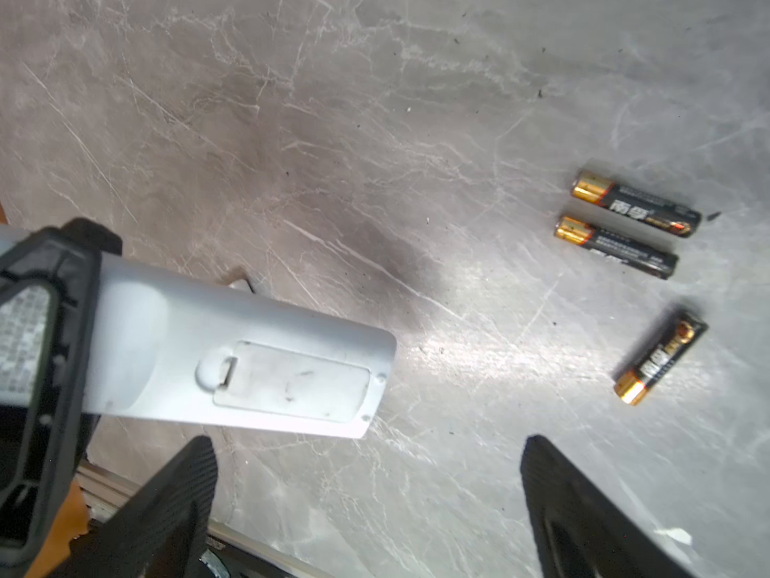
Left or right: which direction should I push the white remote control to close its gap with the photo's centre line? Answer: right
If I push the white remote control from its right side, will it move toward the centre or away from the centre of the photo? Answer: away from the centre
